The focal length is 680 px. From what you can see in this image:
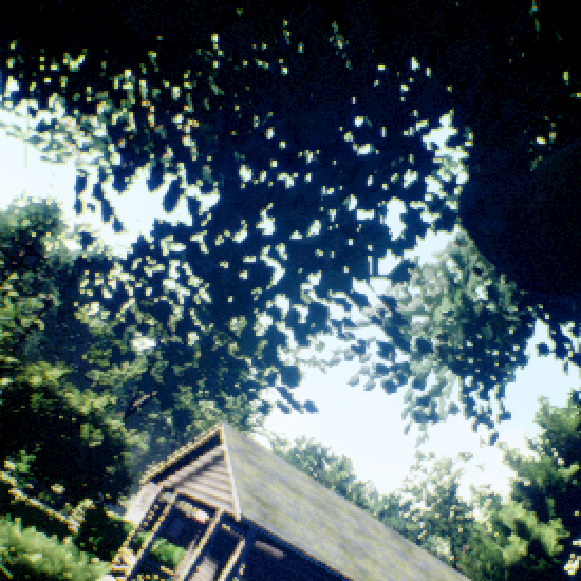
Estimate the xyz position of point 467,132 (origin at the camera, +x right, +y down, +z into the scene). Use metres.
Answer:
(2.96, -2.53, 11.25)

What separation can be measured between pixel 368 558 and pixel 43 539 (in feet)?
32.5

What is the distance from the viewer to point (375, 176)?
6.00 meters

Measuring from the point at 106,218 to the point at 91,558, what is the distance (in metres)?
30.5

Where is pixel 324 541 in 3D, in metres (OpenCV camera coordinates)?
(0.84, 5.95, 15.31)

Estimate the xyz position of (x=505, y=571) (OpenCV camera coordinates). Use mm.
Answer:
(10558, 13639, 30465)

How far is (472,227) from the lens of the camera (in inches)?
298

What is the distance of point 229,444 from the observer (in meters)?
17.7

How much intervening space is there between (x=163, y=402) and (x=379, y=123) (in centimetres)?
322

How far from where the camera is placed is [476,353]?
12.0 meters

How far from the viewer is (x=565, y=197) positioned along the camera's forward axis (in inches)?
217

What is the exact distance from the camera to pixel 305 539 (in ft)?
48.0

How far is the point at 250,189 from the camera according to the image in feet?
27.2

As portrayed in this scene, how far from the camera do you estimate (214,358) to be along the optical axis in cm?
573

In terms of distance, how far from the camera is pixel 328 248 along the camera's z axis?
18.6ft

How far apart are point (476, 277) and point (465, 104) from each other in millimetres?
7532
